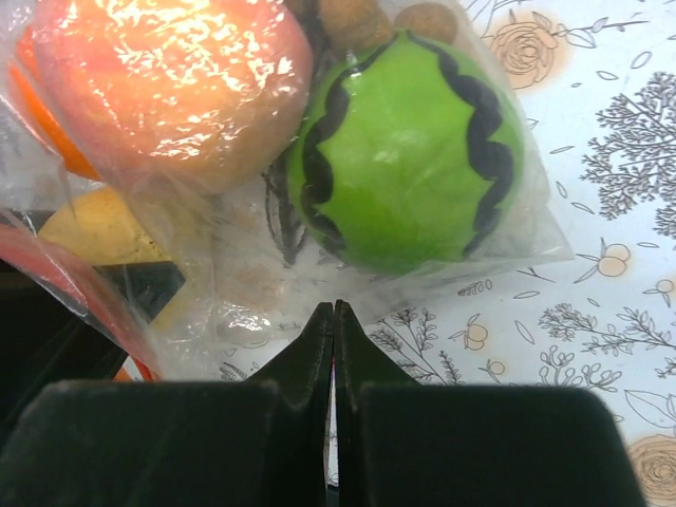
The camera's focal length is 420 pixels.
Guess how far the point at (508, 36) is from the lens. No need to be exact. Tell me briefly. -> Measured from the camera, the point at (508, 36) is 0.17 m away.
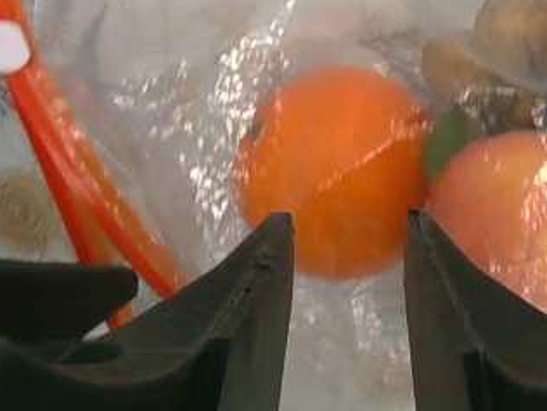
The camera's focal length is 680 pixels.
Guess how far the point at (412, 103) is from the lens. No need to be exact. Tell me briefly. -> Measured from the camera, the point at (412, 103) is 0.22 m away.
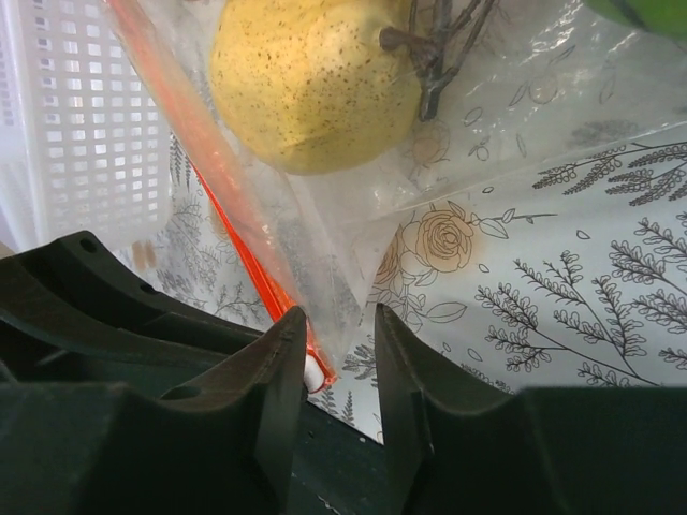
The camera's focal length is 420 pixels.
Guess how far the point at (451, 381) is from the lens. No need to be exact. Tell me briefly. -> Measured from the camera, the point at (451, 381) is 0.08 m away.
